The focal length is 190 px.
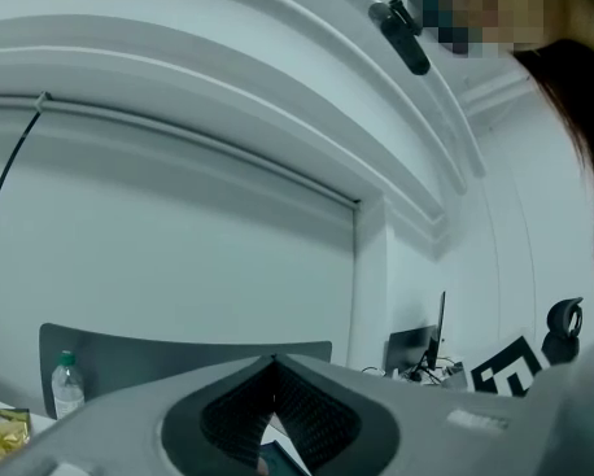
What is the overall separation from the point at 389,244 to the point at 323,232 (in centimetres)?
39.7

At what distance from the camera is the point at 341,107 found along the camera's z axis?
3.081ft

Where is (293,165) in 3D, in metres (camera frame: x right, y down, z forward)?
(-0.014, -0.386, 1.021)

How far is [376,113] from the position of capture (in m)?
1.227

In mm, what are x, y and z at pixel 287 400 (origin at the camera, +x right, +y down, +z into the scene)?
(-4, 88, 86)

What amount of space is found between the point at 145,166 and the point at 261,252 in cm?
60.1

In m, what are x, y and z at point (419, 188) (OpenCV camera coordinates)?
(0.978, -0.408, 1.448)

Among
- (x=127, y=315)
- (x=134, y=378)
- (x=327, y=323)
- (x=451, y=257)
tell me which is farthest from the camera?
(x=451, y=257)

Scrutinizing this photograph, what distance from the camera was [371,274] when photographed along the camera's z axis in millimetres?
1094

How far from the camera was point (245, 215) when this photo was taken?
0.844 meters

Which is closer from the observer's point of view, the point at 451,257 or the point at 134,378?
the point at 134,378

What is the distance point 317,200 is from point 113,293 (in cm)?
105.1

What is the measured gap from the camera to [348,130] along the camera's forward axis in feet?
3.368

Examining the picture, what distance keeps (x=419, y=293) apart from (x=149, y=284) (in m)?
1.682

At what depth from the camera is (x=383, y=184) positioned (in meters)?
1.207

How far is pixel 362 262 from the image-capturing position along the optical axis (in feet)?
3.795

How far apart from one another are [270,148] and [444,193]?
75.60 inches

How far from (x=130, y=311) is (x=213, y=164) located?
684mm

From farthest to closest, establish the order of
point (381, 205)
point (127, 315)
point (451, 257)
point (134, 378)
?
1. point (451, 257)
2. point (381, 205)
3. point (127, 315)
4. point (134, 378)

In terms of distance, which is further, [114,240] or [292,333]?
[292,333]

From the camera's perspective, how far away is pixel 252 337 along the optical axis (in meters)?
0.733

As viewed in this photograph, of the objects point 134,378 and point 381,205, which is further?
point 381,205

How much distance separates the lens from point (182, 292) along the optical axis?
24.56 inches
